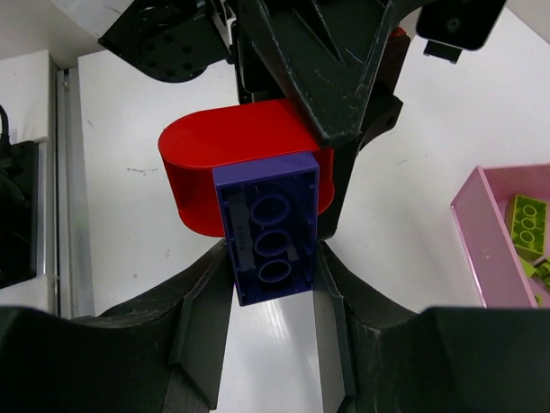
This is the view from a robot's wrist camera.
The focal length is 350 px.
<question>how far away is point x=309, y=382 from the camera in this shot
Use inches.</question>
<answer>12.6 inches</answer>
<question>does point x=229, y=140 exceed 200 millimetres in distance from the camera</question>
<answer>No</answer>
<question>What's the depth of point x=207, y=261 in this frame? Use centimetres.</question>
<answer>11.6 centimetres</answer>
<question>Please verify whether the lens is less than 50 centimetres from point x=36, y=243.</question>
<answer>Yes</answer>
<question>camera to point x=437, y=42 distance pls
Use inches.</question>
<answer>8.4 inches</answer>
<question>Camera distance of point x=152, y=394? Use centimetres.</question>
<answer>6.6 centimetres</answer>
